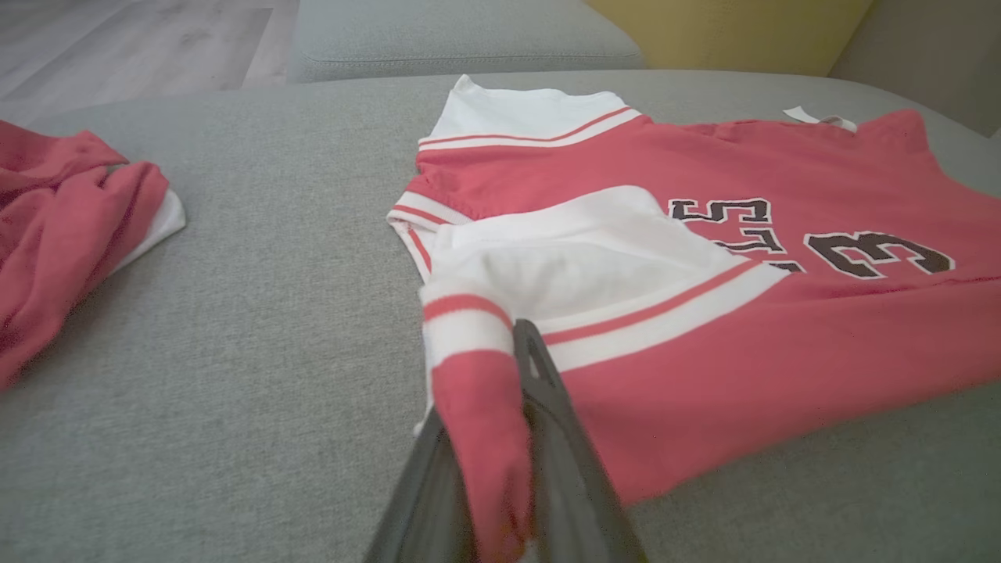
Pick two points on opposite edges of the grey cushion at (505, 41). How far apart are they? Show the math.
Real span ≈ 52.1 cm
Edge pixels: (293, 41), (632, 41)
Span in the image = 632 − 293 = 339 px
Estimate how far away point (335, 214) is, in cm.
20.6
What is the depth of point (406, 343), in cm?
16.2
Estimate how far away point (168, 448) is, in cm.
13.1
